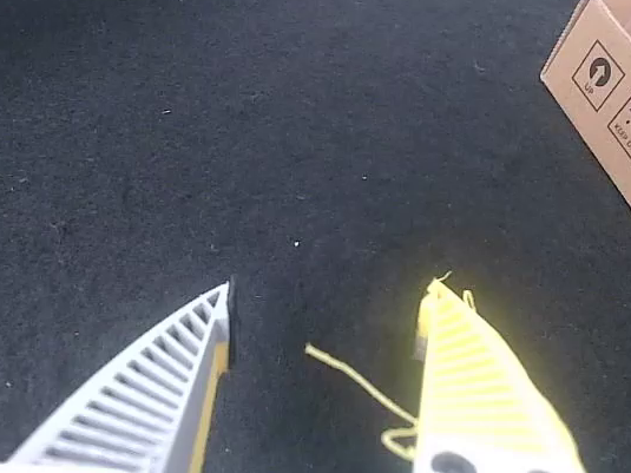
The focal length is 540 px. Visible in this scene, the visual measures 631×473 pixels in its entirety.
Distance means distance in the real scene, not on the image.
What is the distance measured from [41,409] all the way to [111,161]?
0.115m

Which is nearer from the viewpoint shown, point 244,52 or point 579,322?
point 579,322

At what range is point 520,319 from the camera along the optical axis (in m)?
0.219

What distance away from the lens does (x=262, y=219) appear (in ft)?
0.771

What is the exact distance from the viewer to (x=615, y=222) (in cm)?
25.1

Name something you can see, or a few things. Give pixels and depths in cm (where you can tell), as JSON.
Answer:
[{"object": "loose yellow thread", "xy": [362, 382]}, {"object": "box", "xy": [624, 122], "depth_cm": 25.2}]

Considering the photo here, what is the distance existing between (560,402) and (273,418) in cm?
10.4

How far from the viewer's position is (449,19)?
1.101ft

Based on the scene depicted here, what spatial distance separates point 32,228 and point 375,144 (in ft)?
0.530

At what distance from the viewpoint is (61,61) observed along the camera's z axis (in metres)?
0.284

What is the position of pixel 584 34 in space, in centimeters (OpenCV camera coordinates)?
(12.8, -9.6, 26.0)

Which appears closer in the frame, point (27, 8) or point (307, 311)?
point (307, 311)

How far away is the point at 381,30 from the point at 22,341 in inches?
10.02

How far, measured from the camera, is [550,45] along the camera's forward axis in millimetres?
326

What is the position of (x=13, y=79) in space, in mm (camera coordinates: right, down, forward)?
(-158, -82, 273)

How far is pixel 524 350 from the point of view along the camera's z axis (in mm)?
211

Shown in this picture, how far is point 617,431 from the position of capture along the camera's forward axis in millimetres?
197
